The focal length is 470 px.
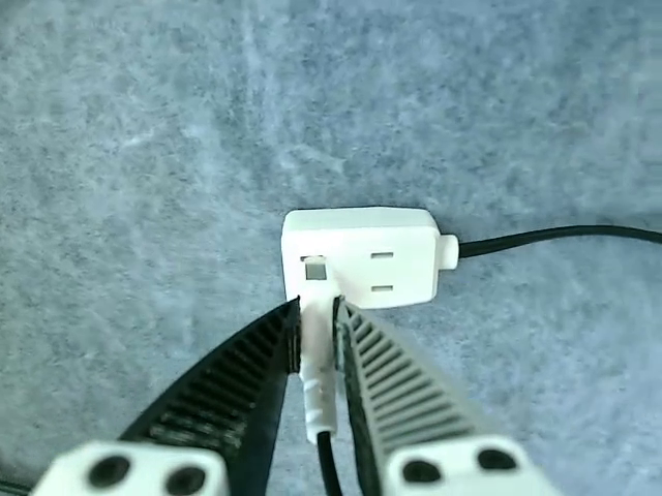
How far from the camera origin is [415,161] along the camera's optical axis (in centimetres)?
13.7

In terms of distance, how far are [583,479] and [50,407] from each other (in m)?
0.227

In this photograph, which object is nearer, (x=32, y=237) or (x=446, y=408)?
(x=446, y=408)

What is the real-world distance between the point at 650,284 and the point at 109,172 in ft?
0.600

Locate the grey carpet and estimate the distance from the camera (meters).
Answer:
(136, 155), 0.128 meters

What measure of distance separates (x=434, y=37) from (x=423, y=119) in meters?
0.021

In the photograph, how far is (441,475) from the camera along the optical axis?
0.238ft

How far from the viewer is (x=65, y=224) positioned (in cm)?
13.5

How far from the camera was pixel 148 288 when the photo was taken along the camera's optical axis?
147 millimetres

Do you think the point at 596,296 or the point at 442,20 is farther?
the point at 596,296

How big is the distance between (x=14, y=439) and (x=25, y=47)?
0.452 feet

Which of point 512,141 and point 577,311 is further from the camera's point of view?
point 577,311

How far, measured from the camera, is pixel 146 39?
4.56 inches

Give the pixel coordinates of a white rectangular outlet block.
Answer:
(383, 243)

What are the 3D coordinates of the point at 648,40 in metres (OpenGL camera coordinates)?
(0.089, 0.058, -0.130)

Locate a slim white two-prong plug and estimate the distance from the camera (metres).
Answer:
[318, 397], 0.128 metres

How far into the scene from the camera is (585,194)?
0.149 m

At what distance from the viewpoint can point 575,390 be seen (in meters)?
0.189

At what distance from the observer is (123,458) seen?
0.074 m

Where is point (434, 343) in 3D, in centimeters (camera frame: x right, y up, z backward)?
(3.8, -3.5, -17.1)
